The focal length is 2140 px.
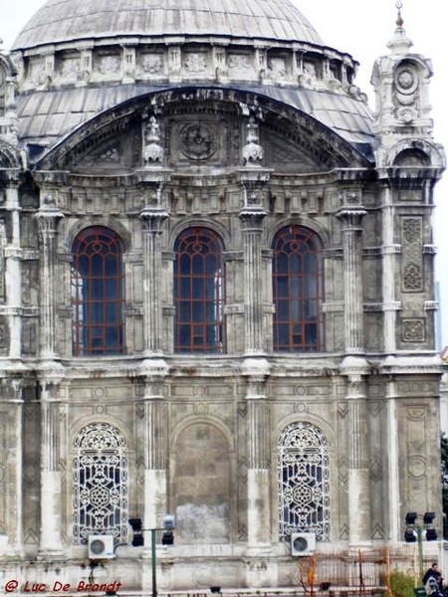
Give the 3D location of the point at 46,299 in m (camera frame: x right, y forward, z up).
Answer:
(-4.66, 56.25, -0.04)

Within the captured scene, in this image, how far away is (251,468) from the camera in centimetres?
5616

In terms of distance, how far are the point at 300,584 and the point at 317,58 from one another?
1497 cm

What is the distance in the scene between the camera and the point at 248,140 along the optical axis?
5722 cm

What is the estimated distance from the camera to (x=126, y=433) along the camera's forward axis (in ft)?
186

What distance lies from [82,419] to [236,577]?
19.1 feet

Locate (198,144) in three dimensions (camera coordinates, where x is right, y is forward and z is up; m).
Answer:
(-0.68, 57.72, 4.14)

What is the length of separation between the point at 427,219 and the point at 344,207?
223 centimetres

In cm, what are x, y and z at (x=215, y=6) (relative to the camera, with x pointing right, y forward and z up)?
(-24, 6025, 822)

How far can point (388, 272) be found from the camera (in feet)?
187

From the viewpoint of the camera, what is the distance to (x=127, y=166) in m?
57.5

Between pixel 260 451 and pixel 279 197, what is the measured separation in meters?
6.92

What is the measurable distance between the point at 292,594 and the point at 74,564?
5.74 m

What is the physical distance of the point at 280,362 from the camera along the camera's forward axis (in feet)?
187

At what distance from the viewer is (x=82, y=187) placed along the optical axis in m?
57.3

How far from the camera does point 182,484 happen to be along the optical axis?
5656cm

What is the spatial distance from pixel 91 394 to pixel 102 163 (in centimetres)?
620

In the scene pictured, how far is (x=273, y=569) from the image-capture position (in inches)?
2196
